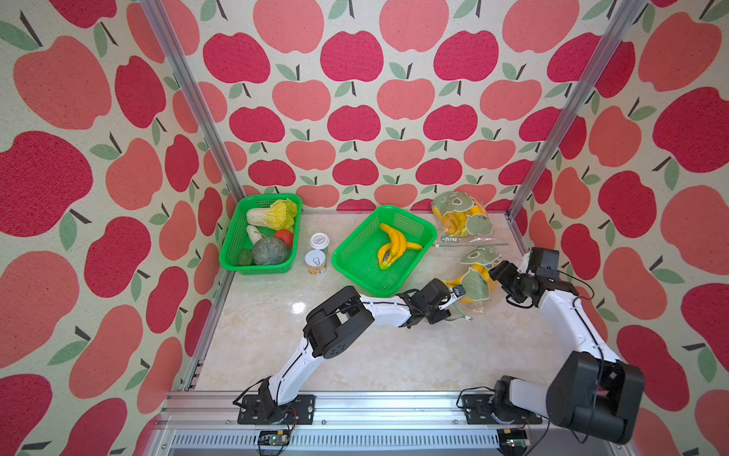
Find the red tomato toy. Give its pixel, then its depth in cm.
(283, 234), 106.6 cm
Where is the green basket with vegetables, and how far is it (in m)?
(262, 234), 1.111 m
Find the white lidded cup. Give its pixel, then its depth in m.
(319, 241), 1.048 m
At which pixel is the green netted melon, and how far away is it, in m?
(269, 250), 0.960 m
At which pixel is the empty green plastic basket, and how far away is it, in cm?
(357, 255), 107.7 cm
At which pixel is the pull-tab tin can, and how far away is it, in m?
(315, 260), 1.008 m
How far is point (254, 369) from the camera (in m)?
0.83
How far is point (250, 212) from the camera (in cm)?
114.5
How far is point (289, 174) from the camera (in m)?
1.13
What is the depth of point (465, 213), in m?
1.12
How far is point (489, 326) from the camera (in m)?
0.91
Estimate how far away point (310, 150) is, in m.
1.04
